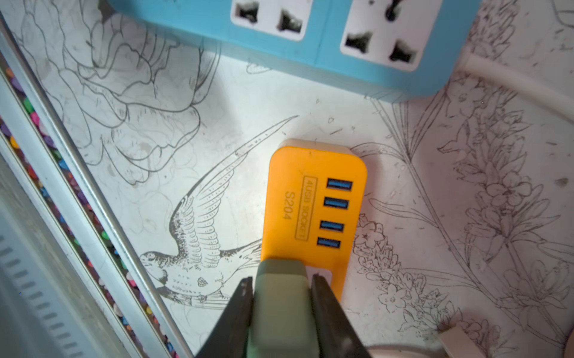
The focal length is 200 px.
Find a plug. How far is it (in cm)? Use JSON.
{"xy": [317, 174], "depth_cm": 10.6}
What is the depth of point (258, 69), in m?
0.121
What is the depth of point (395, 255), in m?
0.139
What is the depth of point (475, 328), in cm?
14.5
